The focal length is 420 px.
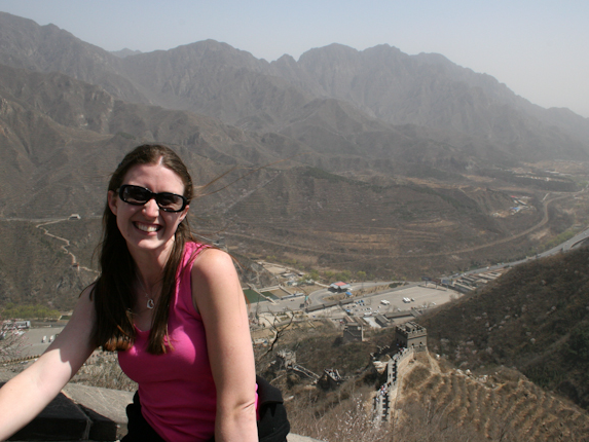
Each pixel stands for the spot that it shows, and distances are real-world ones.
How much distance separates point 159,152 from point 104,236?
0.53 meters

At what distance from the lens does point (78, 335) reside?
5.71 feet

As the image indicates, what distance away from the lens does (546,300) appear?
22040 mm

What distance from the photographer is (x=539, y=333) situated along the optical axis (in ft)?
66.2

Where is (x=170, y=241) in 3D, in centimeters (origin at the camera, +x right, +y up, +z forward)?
(-49, -8, 170)

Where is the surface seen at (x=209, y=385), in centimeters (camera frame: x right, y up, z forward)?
(-31, -61, 156)

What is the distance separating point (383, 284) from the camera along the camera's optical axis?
45.7 meters

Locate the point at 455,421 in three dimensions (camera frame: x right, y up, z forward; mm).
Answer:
(4133, -5144, 10596)

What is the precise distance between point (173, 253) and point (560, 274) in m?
27.0

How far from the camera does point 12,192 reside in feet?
178

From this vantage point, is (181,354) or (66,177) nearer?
(181,354)

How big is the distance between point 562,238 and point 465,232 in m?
12.8

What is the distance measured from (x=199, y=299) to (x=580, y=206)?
92.4 metres

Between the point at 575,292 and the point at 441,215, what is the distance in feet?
153

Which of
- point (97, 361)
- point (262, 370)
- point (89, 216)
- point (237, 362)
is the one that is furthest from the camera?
point (89, 216)

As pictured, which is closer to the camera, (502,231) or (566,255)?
(566,255)

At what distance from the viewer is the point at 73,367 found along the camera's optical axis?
5.63ft

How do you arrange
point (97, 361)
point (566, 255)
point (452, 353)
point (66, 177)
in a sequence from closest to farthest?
1. point (97, 361)
2. point (452, 353)
3. point (566, 255)
4. point (66, 177)

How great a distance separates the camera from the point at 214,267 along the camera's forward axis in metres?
1.45

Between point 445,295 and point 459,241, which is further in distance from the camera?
point 459,241

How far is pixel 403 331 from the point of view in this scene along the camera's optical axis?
17.6 m

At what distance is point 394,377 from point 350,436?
28.0 ft

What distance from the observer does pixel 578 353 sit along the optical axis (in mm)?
17448
